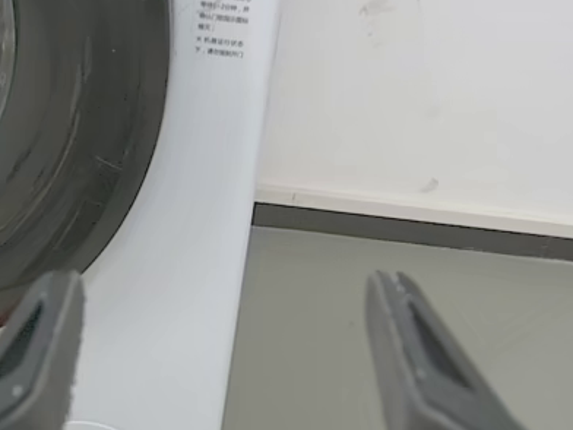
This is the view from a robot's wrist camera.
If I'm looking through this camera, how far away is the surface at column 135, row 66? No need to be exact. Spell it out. three hundred ninety-eight millimetres
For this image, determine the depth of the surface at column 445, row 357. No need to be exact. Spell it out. ninety-seven millimetres
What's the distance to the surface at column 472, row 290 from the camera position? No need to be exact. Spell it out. one thousand one hundred five millimetres
